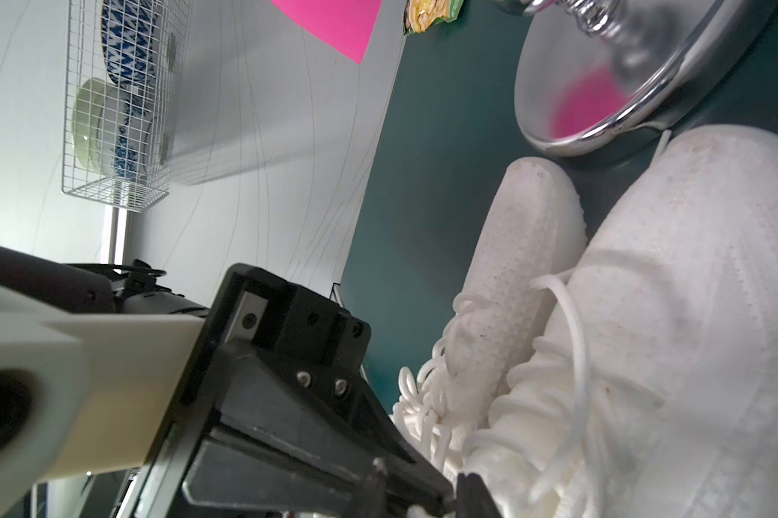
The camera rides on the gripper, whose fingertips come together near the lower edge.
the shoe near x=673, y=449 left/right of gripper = Right
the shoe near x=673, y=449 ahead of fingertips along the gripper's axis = 14 mm
